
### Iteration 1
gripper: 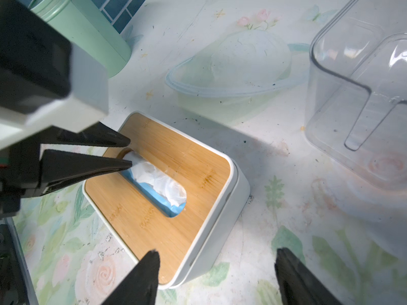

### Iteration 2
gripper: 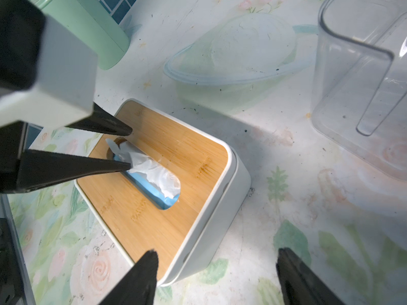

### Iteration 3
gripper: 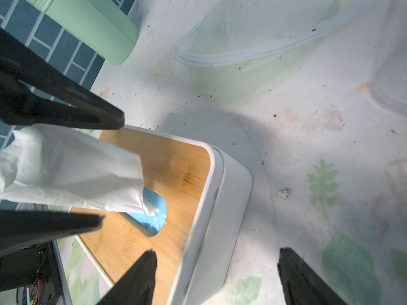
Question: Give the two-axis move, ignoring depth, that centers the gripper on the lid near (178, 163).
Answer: 2.7 cm left and 2.8 cm up in the gripper's frame.

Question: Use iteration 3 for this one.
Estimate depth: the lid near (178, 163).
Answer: Roughly 12.7 cm from the viewpoint.

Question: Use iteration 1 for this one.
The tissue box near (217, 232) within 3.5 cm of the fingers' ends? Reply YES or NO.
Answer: NO

